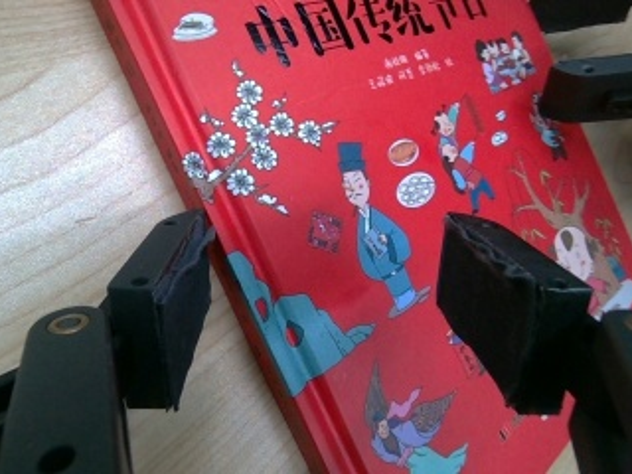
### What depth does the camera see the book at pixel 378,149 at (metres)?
~0.126 m

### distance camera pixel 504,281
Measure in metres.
~0.072 m

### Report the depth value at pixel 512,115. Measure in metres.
~0.171 m

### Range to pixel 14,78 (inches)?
~3.6 in

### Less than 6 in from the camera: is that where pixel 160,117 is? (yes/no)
yes

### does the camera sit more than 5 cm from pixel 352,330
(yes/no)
yes

